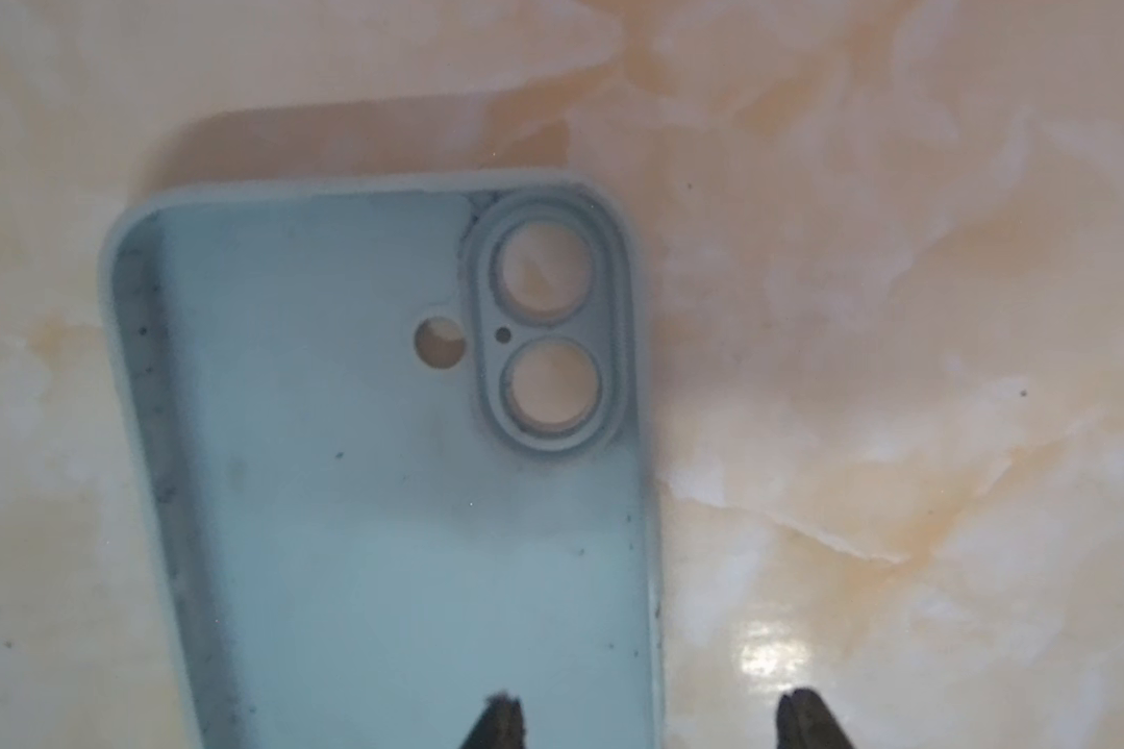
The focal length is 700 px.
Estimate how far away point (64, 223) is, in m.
0.101
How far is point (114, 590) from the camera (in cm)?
11.3
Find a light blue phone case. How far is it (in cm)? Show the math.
Pixel: (394, 547)
Endpoints: (171, 610), (659, 568)
Apparent size = √((659 - 171)² + (610 - 568)²) = 490 px
Real size ≈ 8.0 cm
Distance from the camera = focal length × real size / apparent size = 700 × 8.0 / 490 = 11.4 cm
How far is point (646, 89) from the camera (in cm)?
10.8
